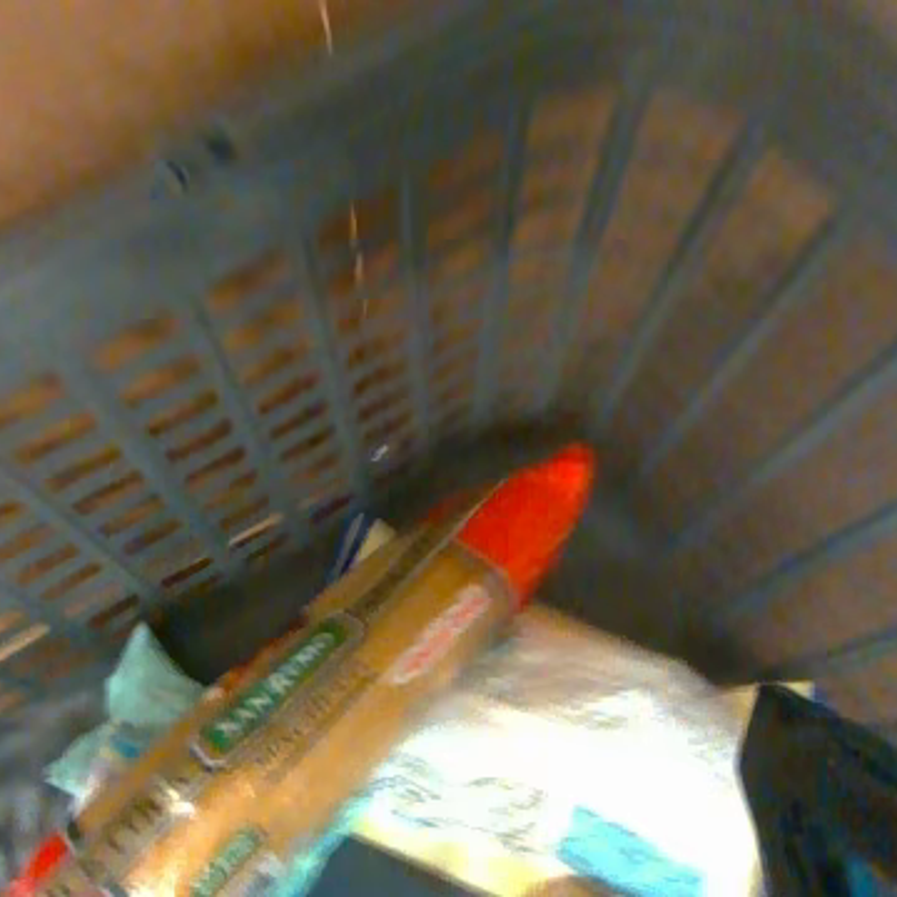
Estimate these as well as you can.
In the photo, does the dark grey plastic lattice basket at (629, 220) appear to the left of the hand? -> nope
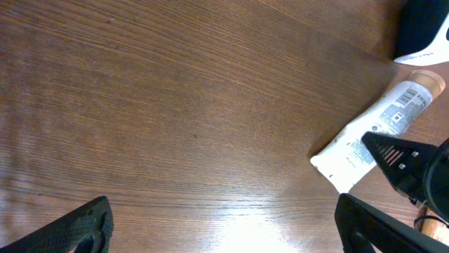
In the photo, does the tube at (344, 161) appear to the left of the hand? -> nope
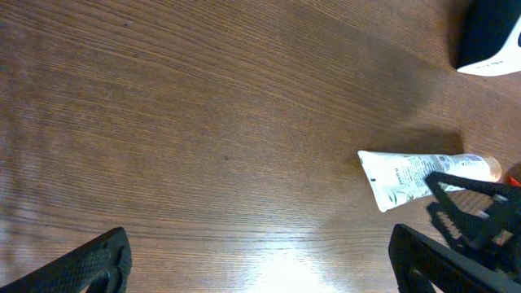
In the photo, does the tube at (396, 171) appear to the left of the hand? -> nope
